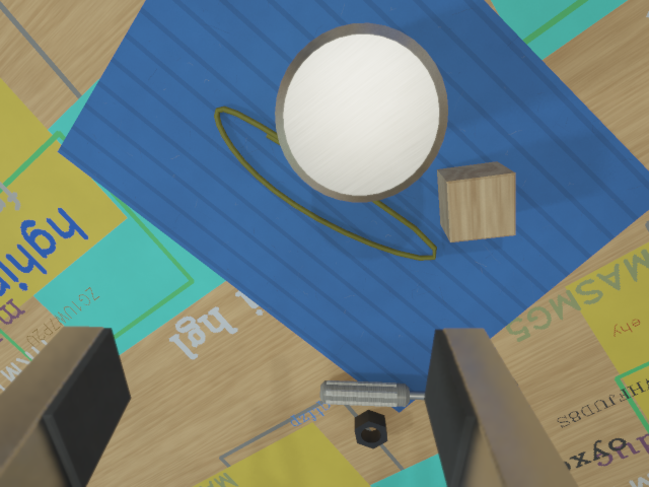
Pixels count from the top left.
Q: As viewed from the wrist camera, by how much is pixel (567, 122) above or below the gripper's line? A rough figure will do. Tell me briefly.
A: Roughly 8mm up.
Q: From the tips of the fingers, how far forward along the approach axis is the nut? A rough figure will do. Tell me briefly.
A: 176mm ahead.
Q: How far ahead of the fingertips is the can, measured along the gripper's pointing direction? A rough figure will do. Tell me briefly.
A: Approx. 94mm.
